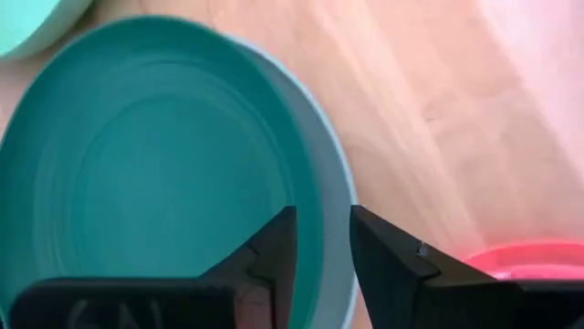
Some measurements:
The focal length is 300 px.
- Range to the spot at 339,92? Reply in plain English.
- The camera is 6.7 inches from the spot at 339,92.
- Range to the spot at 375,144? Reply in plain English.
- The camera is 6.5 inches from the spot at 375,144.
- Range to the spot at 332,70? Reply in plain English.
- The camera is 6.8 inches from the spot at 332,70.
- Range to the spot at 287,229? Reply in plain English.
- The camera is 3.3 inches from the spot at 287,229.
